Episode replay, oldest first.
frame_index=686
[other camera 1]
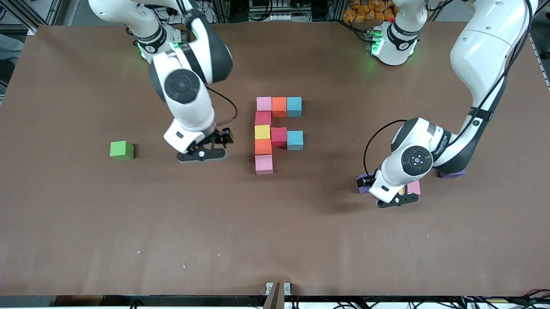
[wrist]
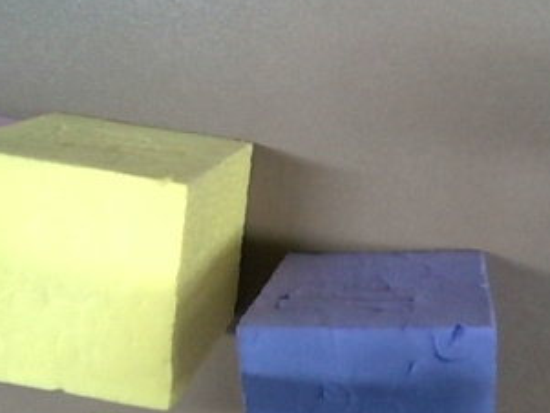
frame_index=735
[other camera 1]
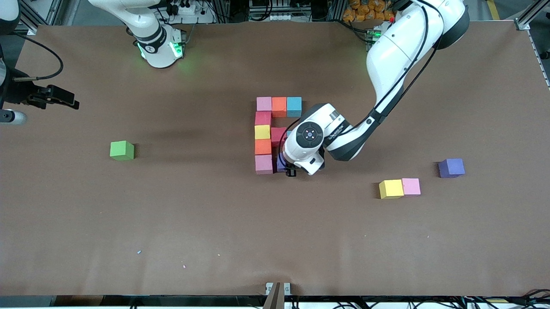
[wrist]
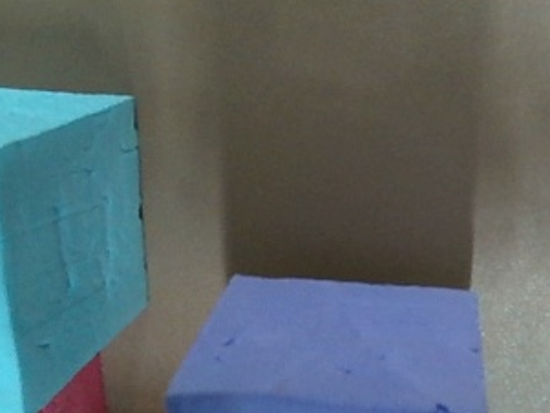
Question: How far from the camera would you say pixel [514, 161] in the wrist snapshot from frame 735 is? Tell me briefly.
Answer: 17.1 centimetres, roughly.

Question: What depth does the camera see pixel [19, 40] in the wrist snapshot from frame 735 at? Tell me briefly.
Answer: 20.0 centimetres from the camera.

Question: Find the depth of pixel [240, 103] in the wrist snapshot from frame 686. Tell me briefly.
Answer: Around 22.0 centimetres.

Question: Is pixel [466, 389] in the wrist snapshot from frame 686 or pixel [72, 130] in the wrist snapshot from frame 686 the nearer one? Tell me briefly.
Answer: pixel [466, 389] in the wrist snapshot from frame 686

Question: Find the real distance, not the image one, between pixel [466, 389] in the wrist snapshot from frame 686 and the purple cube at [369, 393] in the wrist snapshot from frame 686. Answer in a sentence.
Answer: That's roughly 2.3 centimetres.

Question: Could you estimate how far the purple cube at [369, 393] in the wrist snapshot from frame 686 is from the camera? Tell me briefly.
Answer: Estimated at 17.1 centimetres.

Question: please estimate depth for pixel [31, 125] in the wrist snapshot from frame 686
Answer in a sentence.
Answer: Its depth is about 21.2 centimetres.

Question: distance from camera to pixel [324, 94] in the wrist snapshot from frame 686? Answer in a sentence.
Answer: Pixel [324, 94] in the wrist snapshot from frame 686 sits about 21.4 centimetres away.

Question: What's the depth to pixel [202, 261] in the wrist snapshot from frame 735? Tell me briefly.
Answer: Somewhere near 20.4 centimetres.

